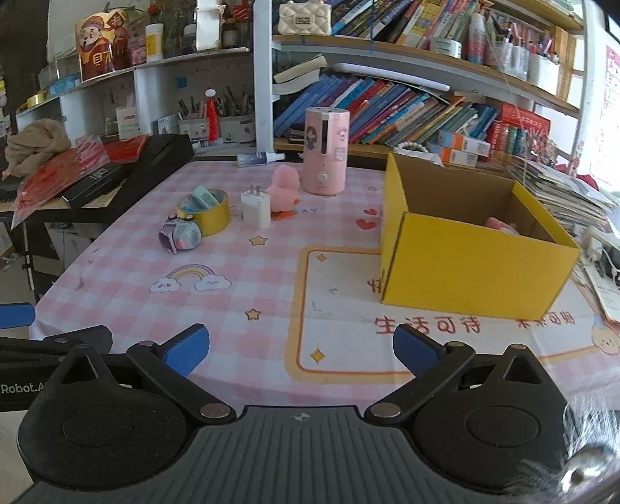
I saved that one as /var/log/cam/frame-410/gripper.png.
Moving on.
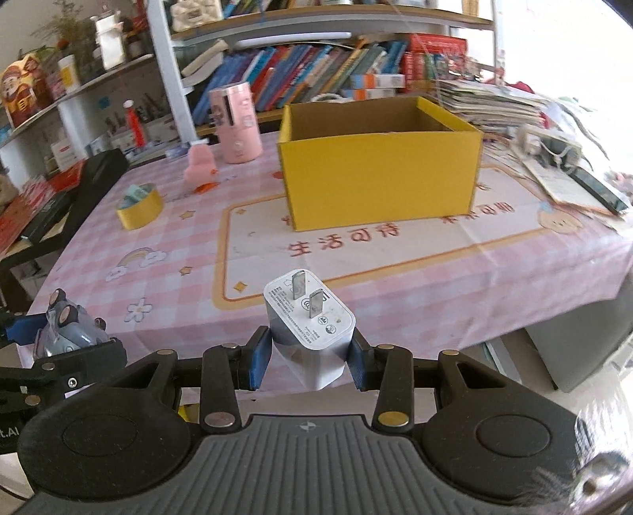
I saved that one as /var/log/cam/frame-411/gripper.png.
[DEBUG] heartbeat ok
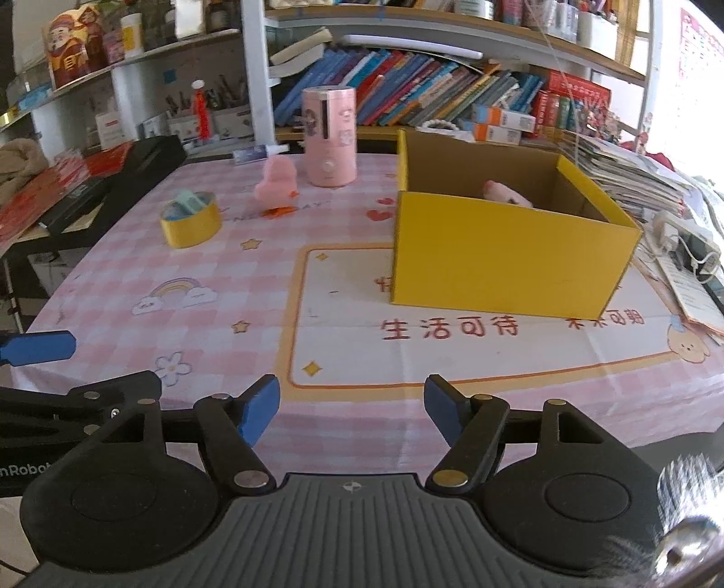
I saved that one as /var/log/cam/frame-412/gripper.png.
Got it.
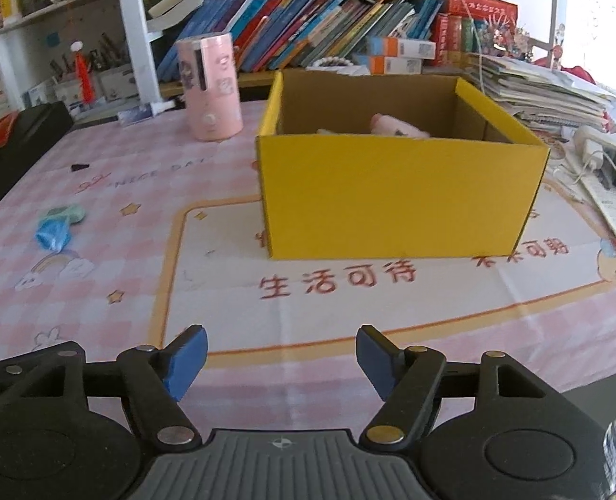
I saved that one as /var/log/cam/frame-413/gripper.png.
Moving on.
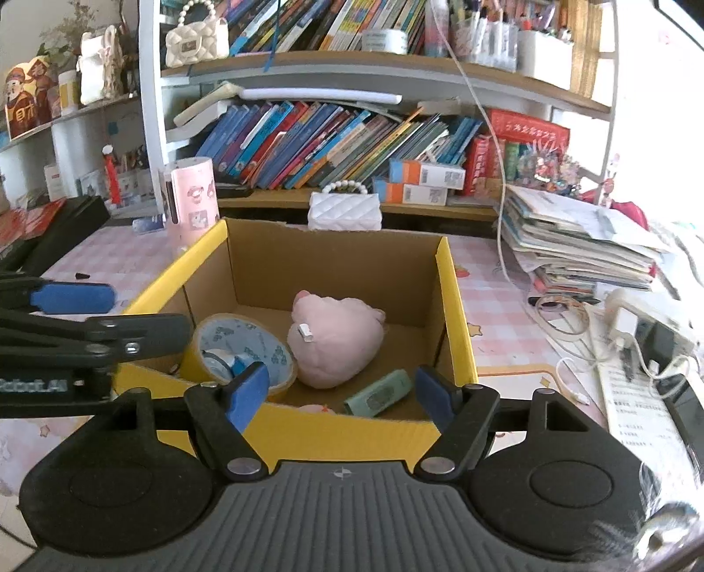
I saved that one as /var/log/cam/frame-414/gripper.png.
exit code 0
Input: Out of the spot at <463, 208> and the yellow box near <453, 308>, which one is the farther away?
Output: The spot at <463, 208>.
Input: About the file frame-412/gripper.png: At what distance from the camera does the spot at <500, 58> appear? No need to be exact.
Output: 65 cm.
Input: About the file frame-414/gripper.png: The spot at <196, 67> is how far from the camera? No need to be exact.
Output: 47 cm.
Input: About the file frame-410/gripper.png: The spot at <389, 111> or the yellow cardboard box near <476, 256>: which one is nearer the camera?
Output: The yellow cardboard box near <476, 256>.
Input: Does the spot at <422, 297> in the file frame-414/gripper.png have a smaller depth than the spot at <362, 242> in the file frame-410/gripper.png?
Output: Yep.
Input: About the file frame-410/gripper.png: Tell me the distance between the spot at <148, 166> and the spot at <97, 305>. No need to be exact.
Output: 42 cm.
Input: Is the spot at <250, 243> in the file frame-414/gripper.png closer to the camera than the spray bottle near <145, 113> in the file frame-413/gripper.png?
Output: Yep.
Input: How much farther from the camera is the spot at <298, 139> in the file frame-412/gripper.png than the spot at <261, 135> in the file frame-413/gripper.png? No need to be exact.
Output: 45 cm.
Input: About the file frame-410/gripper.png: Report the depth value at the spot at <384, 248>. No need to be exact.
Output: 36 cm.
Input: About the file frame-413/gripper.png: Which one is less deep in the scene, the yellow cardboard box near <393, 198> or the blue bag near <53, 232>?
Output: The yellow cardboard box.
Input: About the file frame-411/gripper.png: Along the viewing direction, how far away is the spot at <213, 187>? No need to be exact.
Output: 51 cm.
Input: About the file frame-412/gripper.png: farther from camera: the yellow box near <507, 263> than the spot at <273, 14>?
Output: Nope.
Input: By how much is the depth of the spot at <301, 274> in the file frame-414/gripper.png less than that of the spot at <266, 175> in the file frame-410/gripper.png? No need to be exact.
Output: 27 cm.
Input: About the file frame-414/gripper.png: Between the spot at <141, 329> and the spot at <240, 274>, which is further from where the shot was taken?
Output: The spot at <240, 274>.
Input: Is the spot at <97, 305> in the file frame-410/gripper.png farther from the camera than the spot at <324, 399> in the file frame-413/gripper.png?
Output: Yep.
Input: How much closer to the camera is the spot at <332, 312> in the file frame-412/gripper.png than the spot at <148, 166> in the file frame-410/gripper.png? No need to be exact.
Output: 28 cm.
